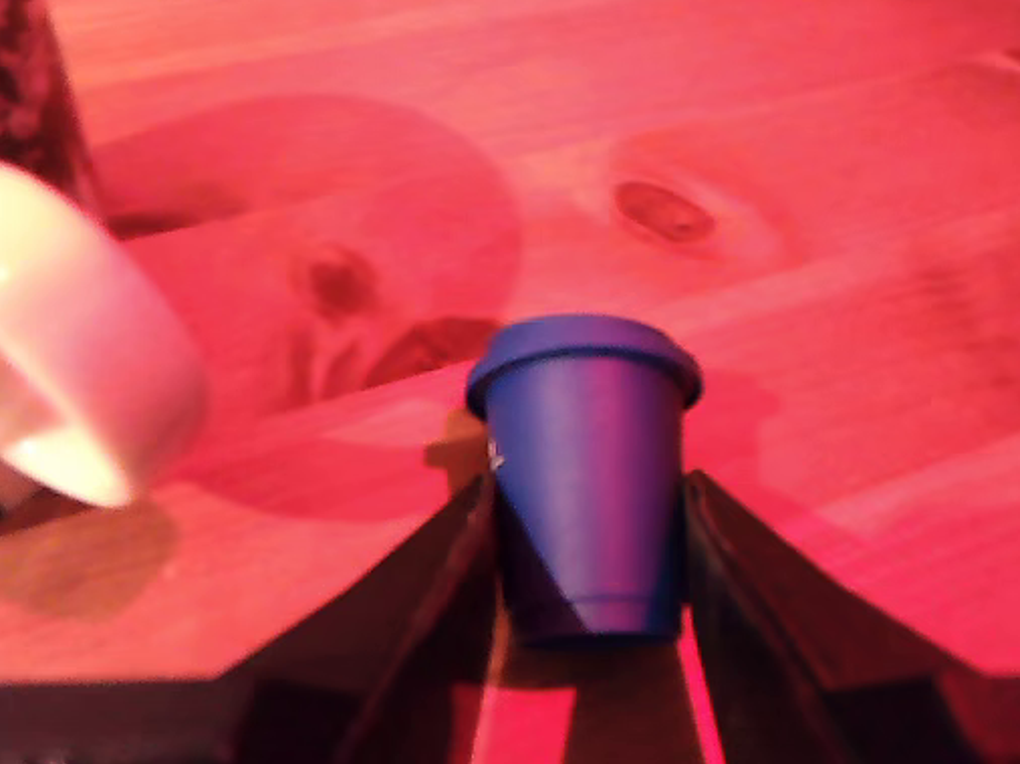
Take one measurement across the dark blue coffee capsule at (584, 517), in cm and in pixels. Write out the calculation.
Real span ≈ 4.4 cm
Edge pixels: (584, 315), (584, 648)
Apparent span = 648 - 315 = 333 px
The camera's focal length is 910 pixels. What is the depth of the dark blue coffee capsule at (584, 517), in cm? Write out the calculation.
Depth = focal length · real span / apparent span = 910 · 4.4 / 333 = 12.0 cm
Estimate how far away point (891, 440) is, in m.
0.161
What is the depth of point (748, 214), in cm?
19.2
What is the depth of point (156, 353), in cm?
9.5
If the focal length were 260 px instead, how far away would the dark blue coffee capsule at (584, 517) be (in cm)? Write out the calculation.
Depth = focal length · real span / apparent span = 260 · 4.4 / 333 = 3.4 cm
